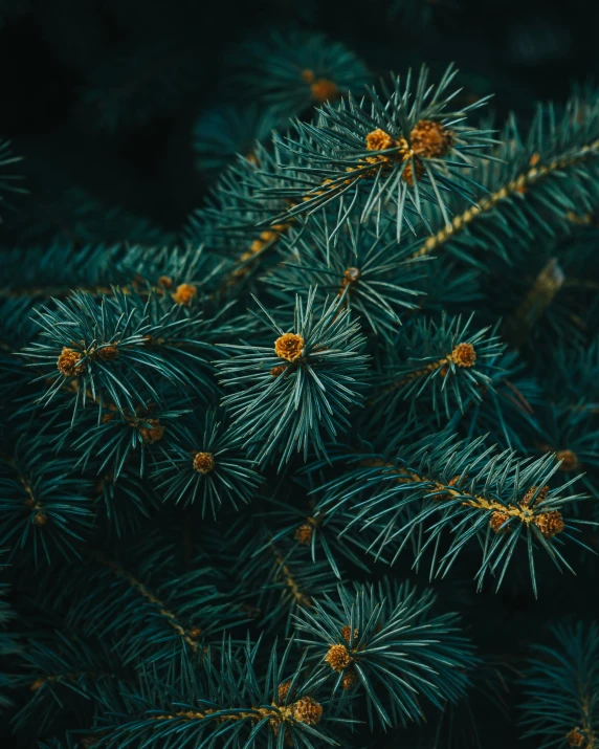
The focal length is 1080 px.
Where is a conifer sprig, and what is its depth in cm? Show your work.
Location: (384, 152)
Edge pixels: (265, 192), (491, 131)
Span in pixels = √((491 − 265)² + (192 − 131)²) = 234 px
Actual span ≈ 8.5 cm
Depth = focal length × actual span ÷ span in pixels = 1080 × 8.5 ÷ 234 = 39.2 cm
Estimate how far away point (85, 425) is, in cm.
42.9
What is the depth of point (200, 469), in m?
0.410
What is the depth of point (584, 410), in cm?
47.9
